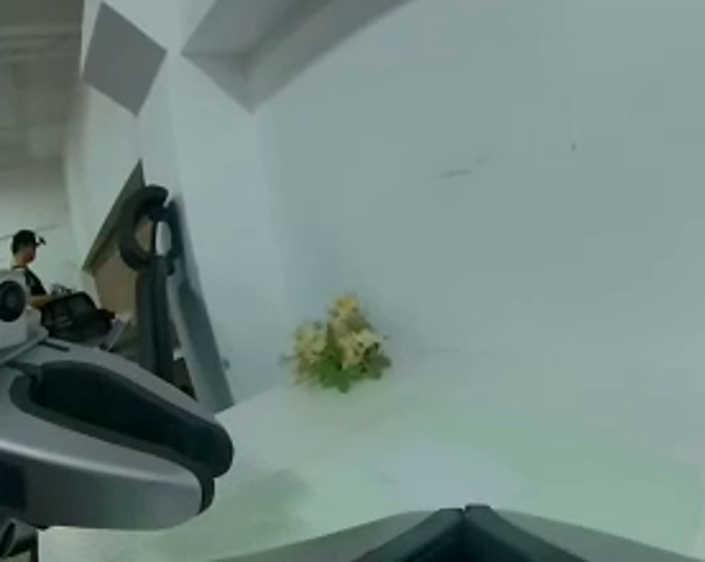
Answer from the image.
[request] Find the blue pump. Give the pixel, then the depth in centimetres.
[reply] I can't see the blue pump here.
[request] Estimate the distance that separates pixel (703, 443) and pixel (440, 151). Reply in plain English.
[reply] Measured point to point, pixel (703, 443) and pixel (440, 151) are 49.4 cm apart.
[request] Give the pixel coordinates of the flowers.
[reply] (335, 343)
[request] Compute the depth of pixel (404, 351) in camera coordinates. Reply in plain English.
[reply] From the lens, pixel (404, 351) is about 67.0 cm away.
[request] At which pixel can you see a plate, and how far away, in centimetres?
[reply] I can't answer that: there isn't a plate in the photo.
